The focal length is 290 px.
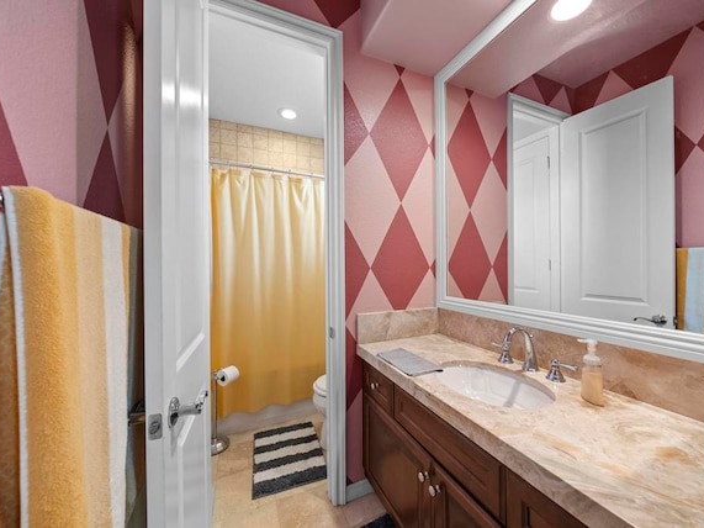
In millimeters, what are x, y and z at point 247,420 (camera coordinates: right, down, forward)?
(-798, 1199, 2265)

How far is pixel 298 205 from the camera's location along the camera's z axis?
2.51 metres

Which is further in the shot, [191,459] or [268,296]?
[268,296]

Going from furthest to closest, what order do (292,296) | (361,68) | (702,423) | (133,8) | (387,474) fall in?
(292,296) > (361,68) > (387,474) > (133,8) > (702,423)

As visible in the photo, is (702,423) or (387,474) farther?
(387,474)

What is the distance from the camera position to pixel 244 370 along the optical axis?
7.43ft

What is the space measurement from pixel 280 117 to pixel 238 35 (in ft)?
2.66

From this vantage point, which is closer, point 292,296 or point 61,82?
point 61,82

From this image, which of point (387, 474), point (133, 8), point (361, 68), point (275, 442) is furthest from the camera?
point (275, 442)

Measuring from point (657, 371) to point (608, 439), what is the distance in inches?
12.3

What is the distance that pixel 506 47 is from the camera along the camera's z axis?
1.28 m

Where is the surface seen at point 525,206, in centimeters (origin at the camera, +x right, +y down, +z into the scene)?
(77, -25, 125)

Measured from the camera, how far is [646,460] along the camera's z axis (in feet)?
1.87

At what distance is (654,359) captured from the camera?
2.56 feet

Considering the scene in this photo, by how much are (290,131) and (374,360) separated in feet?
7.10

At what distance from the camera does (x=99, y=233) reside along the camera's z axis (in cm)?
54

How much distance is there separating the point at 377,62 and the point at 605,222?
132cm

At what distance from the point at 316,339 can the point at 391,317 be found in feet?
3.80

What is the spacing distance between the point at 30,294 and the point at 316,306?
2.19 m

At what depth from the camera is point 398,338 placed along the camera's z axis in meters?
1.56

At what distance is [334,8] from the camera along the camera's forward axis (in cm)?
144

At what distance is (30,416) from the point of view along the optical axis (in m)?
0.36

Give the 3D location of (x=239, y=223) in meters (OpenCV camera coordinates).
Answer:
(-0.88, -0.32, 2.33)
